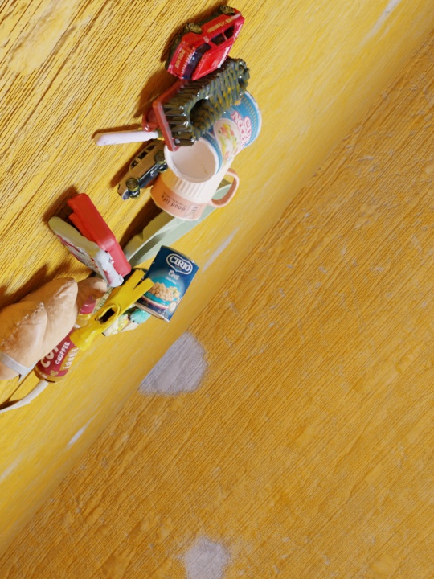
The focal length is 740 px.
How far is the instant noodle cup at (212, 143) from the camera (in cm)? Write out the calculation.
Edges: (174, 173), (260, 112)
Actual size ≈ 13.0 cm
Size in pixels = √((260 − 174)² + (173 − 112)²) = 105 px
Distance from the camera = focal length × actual size ÷ size in pixels = 740 × 13.0 ÷ 105 = 91.6 cm
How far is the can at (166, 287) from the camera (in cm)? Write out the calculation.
Edges: (182, 254), (149, 314)
Actual size ≈ 11.5 cm
Size in pixels = √((182 − 149)² + (314 − 254)²) = 68 px
Distance from the camera = focal length × actual size ÷ size in pixels = 740 × 11.5 ÷ 68 = 125.1 cm
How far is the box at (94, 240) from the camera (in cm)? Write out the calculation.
Edges: (67, 201), (127, 275)
Actual size ≈ 11.6 cm
Size in pixels = √((127 − 67)² + (275 − 201)²) = 95 px
Distance from the camera = focal length × actual size ÷ size in pixels = 740 × 11.6 ÷ 95 = 90.4 cm
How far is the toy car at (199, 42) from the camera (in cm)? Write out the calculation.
Edges: (232, 7), (178, 78)
Actual size ≈ 9.6 cm
Size in pixels = √((232 − 178)² + (78 − 7)²) = 89 px
Distance from the camera = focal length × actual size ÷ size in pixels = 740 × 9.6 ÷ 89 = 79.8 cm
